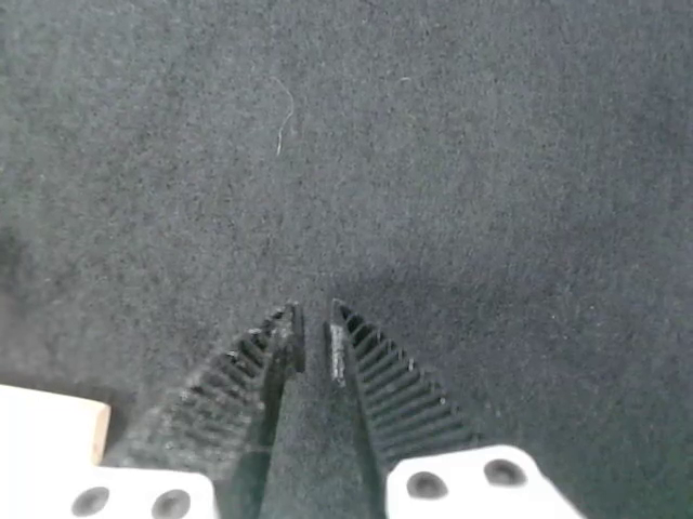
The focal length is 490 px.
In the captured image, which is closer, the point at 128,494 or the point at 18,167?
the point at 128,494

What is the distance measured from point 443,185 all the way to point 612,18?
72 mm

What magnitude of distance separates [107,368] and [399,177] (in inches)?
3.89

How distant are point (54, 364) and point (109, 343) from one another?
16 millimetres

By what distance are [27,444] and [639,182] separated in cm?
19.0

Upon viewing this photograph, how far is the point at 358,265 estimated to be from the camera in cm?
14.2

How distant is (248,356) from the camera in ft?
0.357

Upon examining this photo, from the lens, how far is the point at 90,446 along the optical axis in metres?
0.134

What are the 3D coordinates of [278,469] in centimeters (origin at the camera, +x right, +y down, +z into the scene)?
(-1.7, 6.2, 14.0)

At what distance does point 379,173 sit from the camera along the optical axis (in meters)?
0.143

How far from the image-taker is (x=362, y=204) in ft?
0.469

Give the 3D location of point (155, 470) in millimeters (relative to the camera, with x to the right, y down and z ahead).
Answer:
(-29, 34, 76)

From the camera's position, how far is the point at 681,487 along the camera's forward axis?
14.6 centimetres

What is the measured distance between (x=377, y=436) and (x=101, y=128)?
0.114m

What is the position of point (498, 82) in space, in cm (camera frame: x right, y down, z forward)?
(4.7, -5.0, 14.6)

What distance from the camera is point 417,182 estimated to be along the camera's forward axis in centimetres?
14.4

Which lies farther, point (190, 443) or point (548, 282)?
point (548, 282)

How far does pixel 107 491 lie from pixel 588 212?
0.138 metres

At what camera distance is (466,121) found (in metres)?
0.145

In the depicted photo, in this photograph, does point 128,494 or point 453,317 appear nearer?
point 128,494

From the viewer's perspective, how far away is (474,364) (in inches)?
5.64
